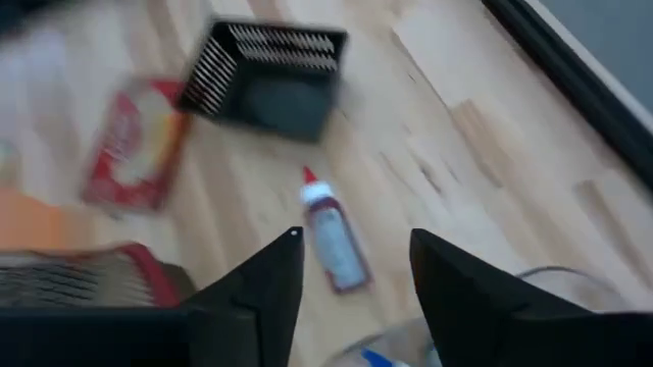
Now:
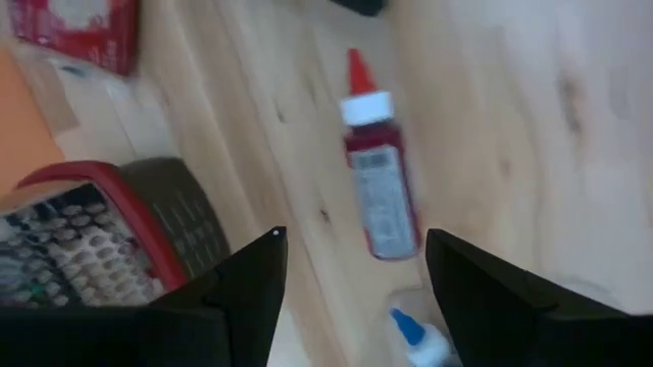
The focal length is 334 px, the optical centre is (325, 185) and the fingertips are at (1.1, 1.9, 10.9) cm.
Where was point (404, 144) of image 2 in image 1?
[344, 213]
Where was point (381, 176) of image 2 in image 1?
[332, 226]
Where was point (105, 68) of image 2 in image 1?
[140, 208]
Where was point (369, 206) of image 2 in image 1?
[328, 247]
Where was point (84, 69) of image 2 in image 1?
[121, 215]
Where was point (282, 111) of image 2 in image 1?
[262, 214]
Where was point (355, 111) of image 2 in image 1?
[310, 191]
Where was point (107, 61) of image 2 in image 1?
[144, 202]
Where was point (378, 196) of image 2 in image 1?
[332, 239]
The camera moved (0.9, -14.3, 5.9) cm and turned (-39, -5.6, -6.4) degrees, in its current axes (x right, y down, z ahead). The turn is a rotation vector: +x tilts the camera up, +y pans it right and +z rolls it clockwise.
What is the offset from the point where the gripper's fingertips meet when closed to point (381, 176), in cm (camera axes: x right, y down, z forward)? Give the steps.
In image 1: (332, 226)
Lens distortion: small
Without the rotation = (332, 226) rotated by (39, 5.6, 6.4) degrees = (379, -21)
Parallax in y = -21 - 176 = -197 px
Pixels from centre = -21 - 185 = -206 px
Depth = (focal length * move down - pixels from centre * move ahead) / parallax = (334 * (-14.3) - (-206) * 5.9) / (-197) = (-4776.2 - (-1215.4)) / (-197) = -3560.8 / (-197) = 18.1 cm
Right of the camera = (x - centre x) * depth / focal length = (381 - 325) * 18.1 / 334 = 3.0 cm
Down from the camera = (y - centre y) * depth / focal length = (176 - 185) * 18.1 / 334 = -0.5 cm
Offset = (right, down, depth) - fingertips = (3.0, -0.5, 18.1) - (1.1, 1.9, 10.9) = (1.9, -2.4, 7.2) cm
If I closed now, would that point be between the fingertips? no
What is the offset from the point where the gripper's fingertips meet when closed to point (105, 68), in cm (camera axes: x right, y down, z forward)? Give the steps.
In image 1: (140, 208)
Lens distortion: small
Without the rotation = (140, 208) rotated by (39, 5.6, 6.4) degrees = (157, -69)
Parallax in y = -69 - 68 = -137 px
Pixels from centre = -69 - 185 = -254 px
Depth = (focal length * move down - pixels from centre * move ahead) / parallax = (334 * (-14.3) - (-254) * 5.9) / (-137) = (-4776.2 - (-1498.6)) / (-137) = -3277.6 / (-137) = 23.9 cm
Right of the camera ≈ -15.9 cm
Down from the camera ≈ -8.4 cm
Offset = (right, down, depth) - fingertips = (-15.9, -8.4, 23.9) - (1.1, 1.9, 10.9) = (-17.0, -10.3, 13.0) cm
If I closed now, would that point be between the fingertips? no
